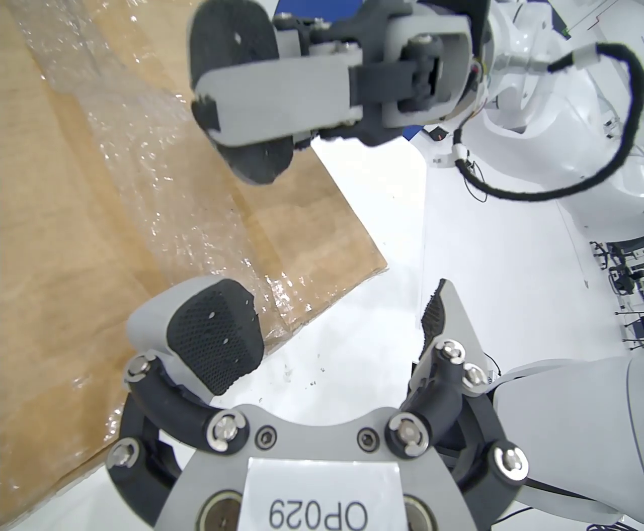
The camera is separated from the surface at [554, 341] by 200.1 centimetres.
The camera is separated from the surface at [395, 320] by 39.5 centimetres.
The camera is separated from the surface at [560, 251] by 281.8 centimetres.
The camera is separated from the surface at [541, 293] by 218.7 centimetres.
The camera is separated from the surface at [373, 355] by 35.3 centimetres.
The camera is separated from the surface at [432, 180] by 201.7 centimetres.
